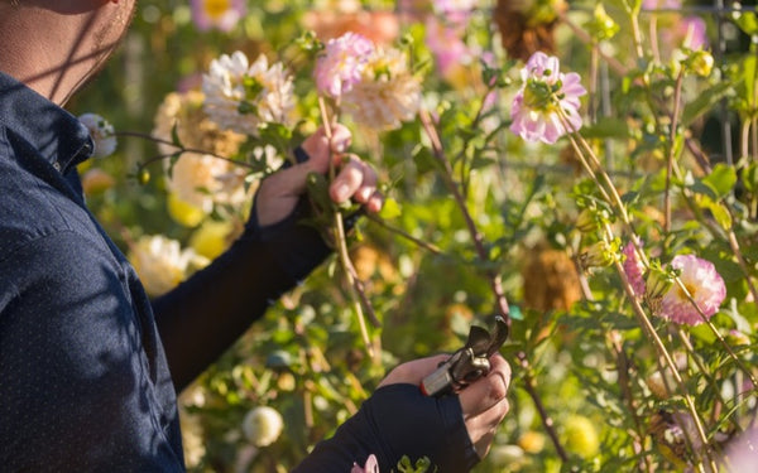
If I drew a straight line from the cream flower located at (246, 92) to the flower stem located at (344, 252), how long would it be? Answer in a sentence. It comes to 0.20m.
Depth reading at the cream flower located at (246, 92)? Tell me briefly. 1.82m from the camera.
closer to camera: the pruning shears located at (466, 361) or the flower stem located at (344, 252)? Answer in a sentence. The pruning shears are nearer the lens.
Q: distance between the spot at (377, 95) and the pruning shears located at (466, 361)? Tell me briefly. Roughly 0.41m.
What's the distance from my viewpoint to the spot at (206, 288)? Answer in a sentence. It's roughly 1.91m from the lens.
